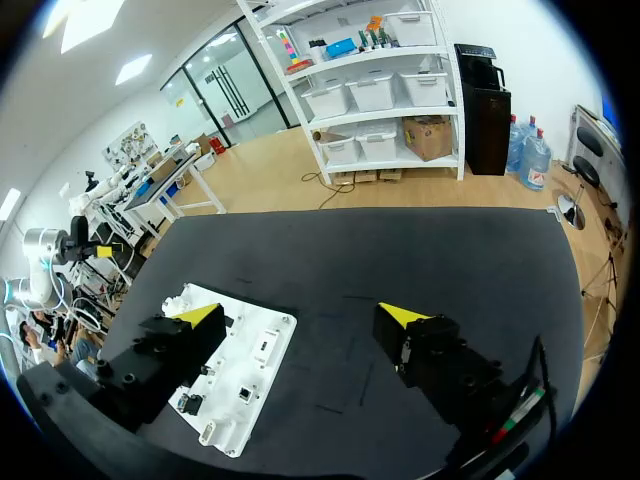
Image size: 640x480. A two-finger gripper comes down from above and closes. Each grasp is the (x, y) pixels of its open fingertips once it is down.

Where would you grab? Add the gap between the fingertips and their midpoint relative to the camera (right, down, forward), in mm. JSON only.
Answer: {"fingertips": [[243, 405], [259, 382]], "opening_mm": 47, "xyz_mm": [-79, 218, 219]}

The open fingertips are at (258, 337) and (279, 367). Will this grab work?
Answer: Yes

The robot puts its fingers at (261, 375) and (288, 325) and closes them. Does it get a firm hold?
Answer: Yes

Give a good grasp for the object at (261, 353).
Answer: [[263, 378], [277, 320]]

